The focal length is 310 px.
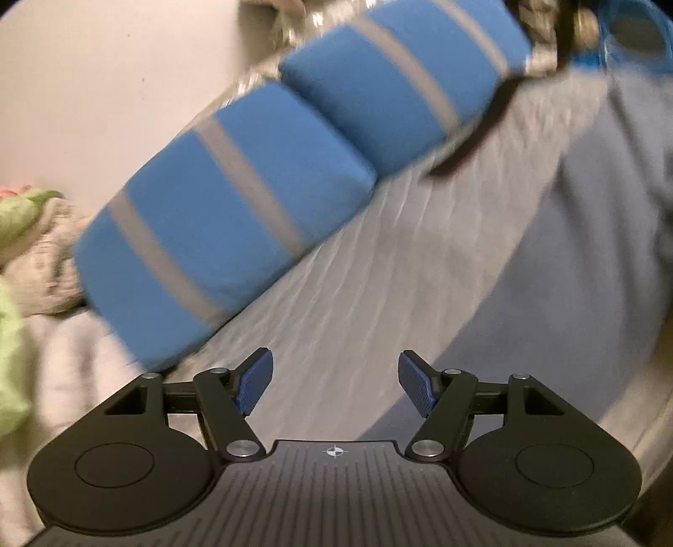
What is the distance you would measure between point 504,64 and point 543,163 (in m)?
0.357

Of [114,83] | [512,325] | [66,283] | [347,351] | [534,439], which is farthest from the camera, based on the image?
[114,83]

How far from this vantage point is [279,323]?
552 millimetres

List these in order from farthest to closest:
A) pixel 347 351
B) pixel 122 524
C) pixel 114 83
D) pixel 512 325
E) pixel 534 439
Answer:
pixel 114 83, pixel 347 351, pixel 512 325, pixel 534 439, pixel 122 524

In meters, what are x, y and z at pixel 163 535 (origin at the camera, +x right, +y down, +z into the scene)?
(-0.029, 0.042, 0.037)

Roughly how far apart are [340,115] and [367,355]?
468 mm

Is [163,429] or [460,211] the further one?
[460,211]

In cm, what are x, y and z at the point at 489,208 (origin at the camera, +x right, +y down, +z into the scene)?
(23.2, -12.3, 42.6)

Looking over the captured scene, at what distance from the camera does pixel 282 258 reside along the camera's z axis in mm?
627

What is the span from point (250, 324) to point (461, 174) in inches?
19.08

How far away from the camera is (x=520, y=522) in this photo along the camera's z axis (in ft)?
0.125

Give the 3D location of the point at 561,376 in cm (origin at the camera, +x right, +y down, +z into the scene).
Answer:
(20.0, 7.6, 22.1)

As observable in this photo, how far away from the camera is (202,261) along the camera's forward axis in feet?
1.886

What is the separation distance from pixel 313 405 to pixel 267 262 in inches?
12.60

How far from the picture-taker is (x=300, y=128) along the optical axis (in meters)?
0.570

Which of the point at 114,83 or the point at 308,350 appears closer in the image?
the point at 308,350

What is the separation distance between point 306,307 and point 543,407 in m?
0.479

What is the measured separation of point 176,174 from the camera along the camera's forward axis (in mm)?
543

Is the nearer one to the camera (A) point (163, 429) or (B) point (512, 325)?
(A) point (163, 429)

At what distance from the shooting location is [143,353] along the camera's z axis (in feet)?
1.865

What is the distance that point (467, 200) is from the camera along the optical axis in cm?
46.4

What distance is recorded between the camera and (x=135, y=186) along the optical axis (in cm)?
54.0

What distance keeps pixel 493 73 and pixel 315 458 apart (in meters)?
0.804
